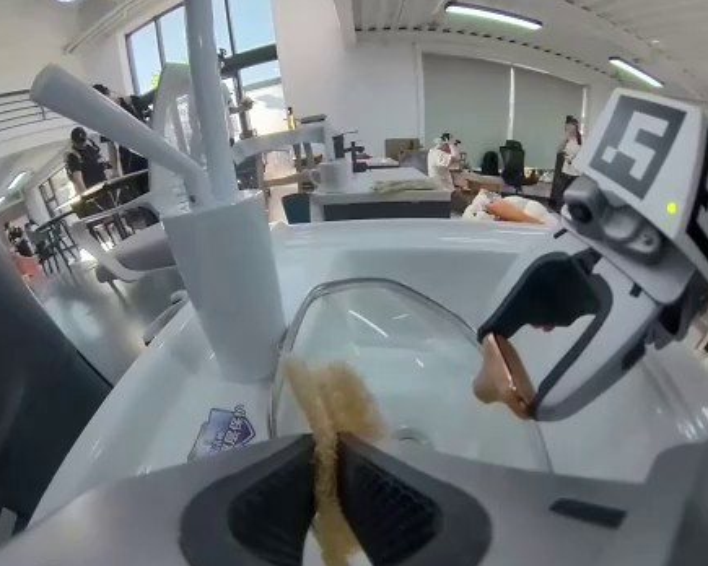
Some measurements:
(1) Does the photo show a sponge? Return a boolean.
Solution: True
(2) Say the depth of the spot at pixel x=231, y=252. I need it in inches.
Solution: It's about 4.2 inches away.
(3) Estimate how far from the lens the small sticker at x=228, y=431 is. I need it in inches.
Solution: The depth is 4.4 inches.
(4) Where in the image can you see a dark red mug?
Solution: There isn't a dark red mug in this view.
